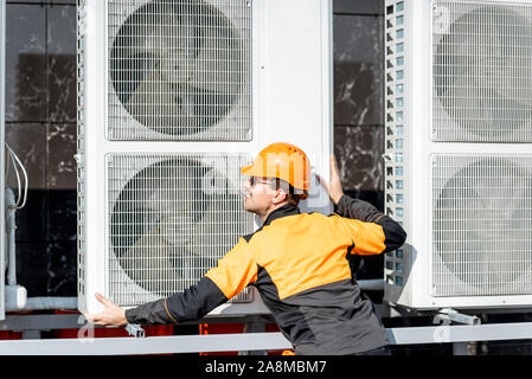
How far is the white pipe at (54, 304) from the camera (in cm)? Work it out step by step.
Edges: (26, 304), (77, 302)
Actual size ≈ 21.1 cm
Apparent size = sqrt((77 - 26)^2 + (304 - 302)^2) = 51 px
Focal length ≈ 1350 px
Depth = focal length * actual size / apparent size = 1350 * 21.1 / 51 = 558.5 cm
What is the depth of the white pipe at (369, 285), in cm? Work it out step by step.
Edges: (357, 284), (384, 283)
Actual size ≈ 12.2 cm
Apparent size = sqrt((384 - 357)^2 + (284 - 283)^2) = 27 px
Depth = focal length * actual size / apparent size = 1350 * 12.2 / 27 = 610.0 cm
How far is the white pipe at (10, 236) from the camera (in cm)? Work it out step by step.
Edges: (10, 188), (11, 285)
Actual size ≈ 35.9 cm
Apparent size = sqrt((11 - 10)^2 + (285 - 188)^2) = 97 px
Depth = focal length * actual size / apparent size = 1350 * 35.9 / 97 = 499.6 cm
